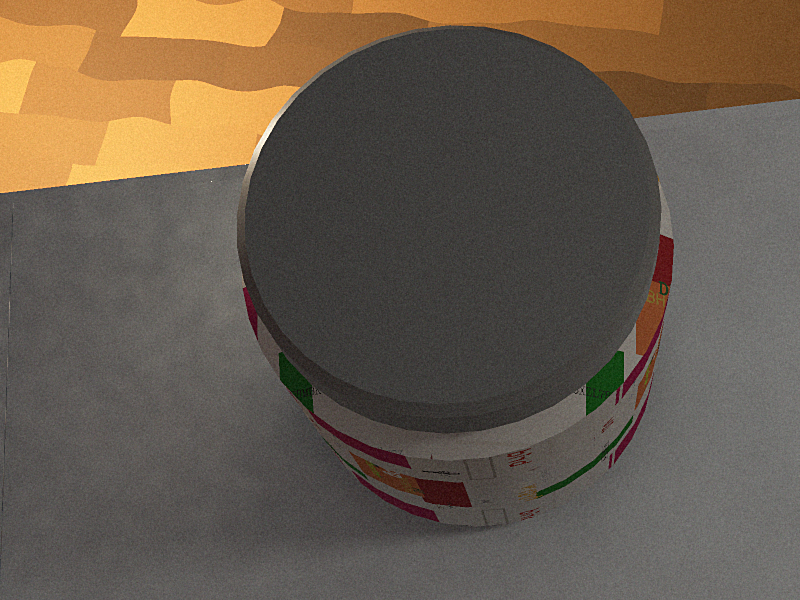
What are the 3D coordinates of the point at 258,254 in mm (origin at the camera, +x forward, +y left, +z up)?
(245, 26, 8)

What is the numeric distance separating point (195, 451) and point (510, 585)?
8.5 centimetres

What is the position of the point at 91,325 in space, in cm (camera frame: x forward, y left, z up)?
(34.8, 8.0, -0.7)

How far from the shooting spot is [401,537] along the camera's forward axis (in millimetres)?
320

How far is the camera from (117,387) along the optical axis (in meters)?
0.342

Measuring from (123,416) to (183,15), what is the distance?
2.059 ft

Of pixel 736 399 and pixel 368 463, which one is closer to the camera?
pixel 368 463

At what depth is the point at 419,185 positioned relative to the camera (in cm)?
24.6

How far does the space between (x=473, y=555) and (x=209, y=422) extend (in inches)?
2.92

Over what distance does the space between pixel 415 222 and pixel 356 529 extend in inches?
4.16

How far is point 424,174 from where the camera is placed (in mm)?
246

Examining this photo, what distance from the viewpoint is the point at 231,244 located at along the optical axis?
35.1 centimetres

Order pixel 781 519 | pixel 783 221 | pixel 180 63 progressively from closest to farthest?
pixel 781 519
pixel 783 221
pixel 180 63

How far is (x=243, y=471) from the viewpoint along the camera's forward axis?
33.0 centimetres

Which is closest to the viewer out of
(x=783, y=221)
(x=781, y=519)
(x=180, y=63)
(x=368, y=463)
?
(x=368, y=463)

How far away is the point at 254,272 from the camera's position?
0.244m

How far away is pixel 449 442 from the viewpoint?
246 mm

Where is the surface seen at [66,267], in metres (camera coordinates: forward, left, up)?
(0.355, 0.089, 0.009)

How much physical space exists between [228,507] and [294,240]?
0.106 m

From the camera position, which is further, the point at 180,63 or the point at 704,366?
the point at 180,63

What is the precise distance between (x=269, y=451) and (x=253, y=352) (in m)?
0.026

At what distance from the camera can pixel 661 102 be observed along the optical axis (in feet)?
2.798

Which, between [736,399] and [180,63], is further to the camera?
[180,63]
